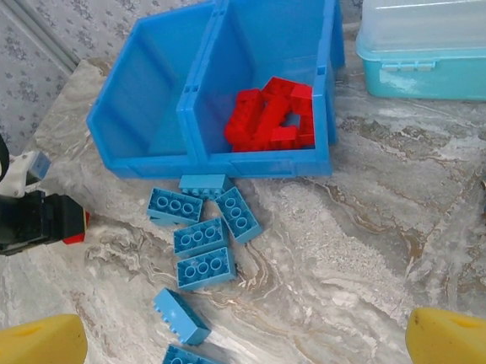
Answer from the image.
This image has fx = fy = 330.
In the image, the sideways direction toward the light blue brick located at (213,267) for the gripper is left.
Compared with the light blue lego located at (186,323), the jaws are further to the right in the image.
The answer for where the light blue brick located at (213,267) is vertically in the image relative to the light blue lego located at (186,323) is up.
